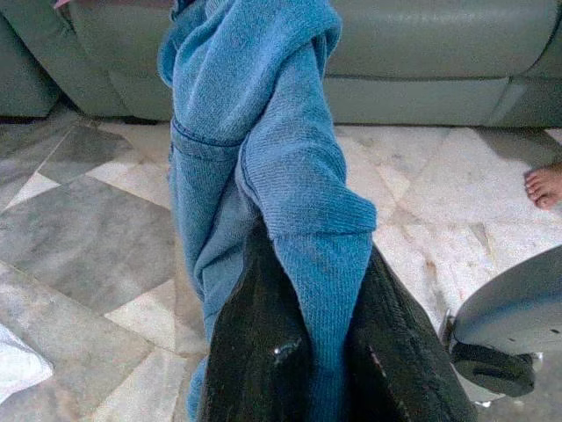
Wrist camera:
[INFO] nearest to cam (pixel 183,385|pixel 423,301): Pixel 183,385
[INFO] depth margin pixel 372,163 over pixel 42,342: 32.1 cm
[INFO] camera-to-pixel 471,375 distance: 41.0 cm
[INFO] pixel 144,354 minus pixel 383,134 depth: -40.1 cm
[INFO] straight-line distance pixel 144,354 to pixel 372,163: 78.0 cm
